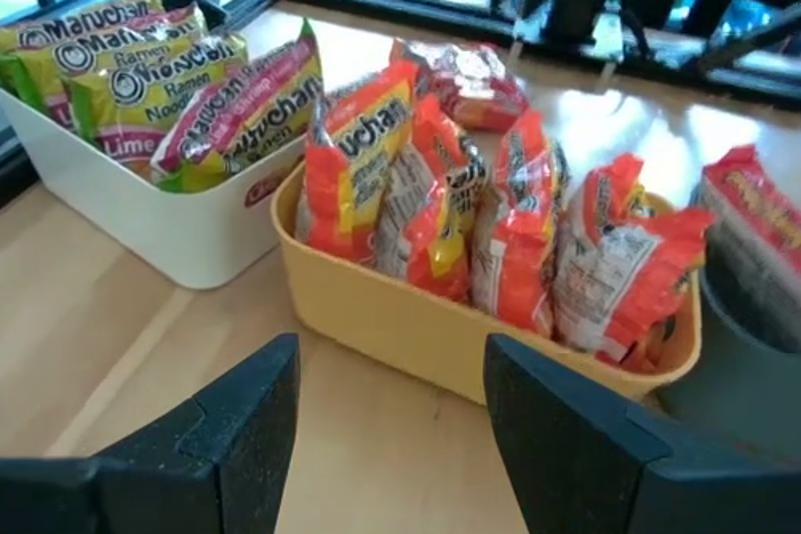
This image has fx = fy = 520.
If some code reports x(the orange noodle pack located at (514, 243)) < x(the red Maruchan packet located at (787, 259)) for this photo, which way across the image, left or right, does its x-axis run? right
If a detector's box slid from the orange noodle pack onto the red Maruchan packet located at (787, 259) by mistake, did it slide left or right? right
